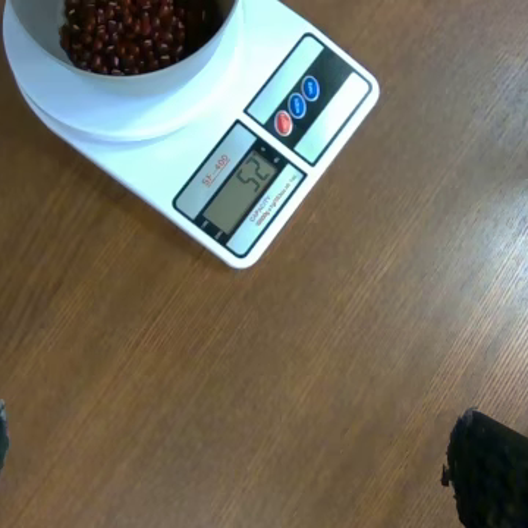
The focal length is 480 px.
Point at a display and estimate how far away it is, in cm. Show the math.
Position in the image: (253, 176)
Edges: (214, 225), (265, 160)
Apparent span = √((265 - 214)² + (225 - 160)²) = 83 px
Actual span ≈ 5.1 cm
Depth = focal length · actual span / apparent span = 480 · 5.1 / 83 = 29.5 cm
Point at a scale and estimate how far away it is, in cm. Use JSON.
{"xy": [220, 137], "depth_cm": 29.3}
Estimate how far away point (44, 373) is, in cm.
29.6
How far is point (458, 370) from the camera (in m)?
0.301
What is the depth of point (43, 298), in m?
0.301
